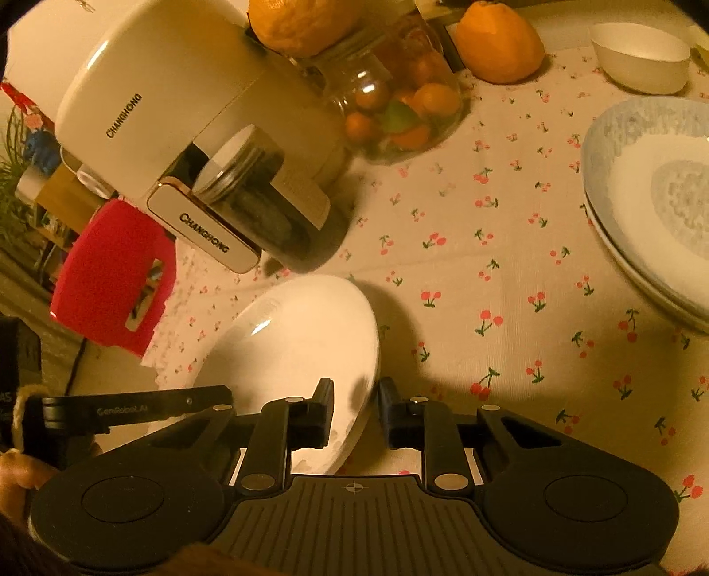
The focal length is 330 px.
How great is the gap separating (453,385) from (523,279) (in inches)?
2.80

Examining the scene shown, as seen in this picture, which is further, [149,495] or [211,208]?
[211,208]

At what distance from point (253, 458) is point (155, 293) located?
0.68 m

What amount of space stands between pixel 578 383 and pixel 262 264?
29.5 cm

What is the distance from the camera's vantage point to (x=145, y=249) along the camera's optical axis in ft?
1.90

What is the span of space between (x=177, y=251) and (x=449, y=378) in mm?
667

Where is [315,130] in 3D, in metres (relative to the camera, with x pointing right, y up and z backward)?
(-0.038, 0.168, -0.284)

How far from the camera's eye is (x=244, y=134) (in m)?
0.21

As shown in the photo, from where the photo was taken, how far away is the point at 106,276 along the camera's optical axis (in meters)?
0.51

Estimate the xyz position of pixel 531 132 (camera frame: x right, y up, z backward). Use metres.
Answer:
(0.143, 0.141, -0.215)

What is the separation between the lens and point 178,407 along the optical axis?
17.6 cm

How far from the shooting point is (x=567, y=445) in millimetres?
61

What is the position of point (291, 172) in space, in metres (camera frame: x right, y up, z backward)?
(-0.047, 0.099, -0.228)

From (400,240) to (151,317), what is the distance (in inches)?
22.74

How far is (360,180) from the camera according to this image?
30.2cm

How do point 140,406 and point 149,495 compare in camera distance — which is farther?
point 140,406

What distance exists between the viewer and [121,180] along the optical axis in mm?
252

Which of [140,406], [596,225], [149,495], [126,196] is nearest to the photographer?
[149,495]

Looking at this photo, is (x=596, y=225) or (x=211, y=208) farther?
(x=211, y=208)

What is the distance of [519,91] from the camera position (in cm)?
24.5

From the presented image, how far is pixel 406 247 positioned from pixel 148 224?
1.943 ft

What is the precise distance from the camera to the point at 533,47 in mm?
212

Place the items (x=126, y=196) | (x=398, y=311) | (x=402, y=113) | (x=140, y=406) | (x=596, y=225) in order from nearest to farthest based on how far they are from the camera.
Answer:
(x=596, y=225) → (x=140, y=406) → (x=398, y=311) → (x=402, y=113) → (x=126, y=196)
